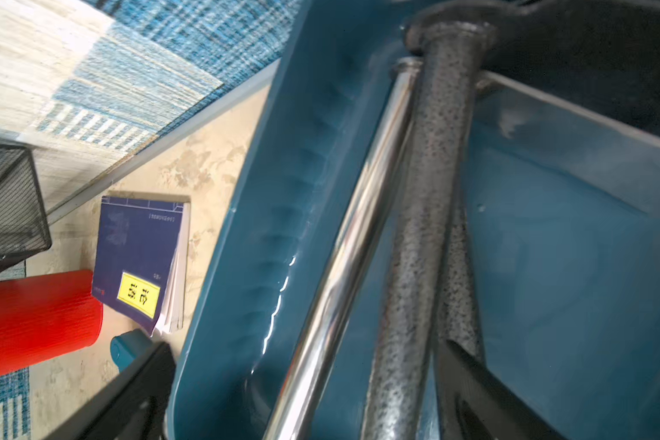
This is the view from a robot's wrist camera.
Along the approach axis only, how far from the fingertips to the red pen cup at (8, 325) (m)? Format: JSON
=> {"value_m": 0.17}
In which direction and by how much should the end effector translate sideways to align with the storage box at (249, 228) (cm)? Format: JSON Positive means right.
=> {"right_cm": -4}
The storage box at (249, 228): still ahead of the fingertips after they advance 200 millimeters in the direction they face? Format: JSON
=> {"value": false}
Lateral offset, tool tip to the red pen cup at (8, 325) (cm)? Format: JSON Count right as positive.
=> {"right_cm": -34}
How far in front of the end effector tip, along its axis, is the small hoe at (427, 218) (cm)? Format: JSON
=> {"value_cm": 3}
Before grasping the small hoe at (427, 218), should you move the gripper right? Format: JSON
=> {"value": true}
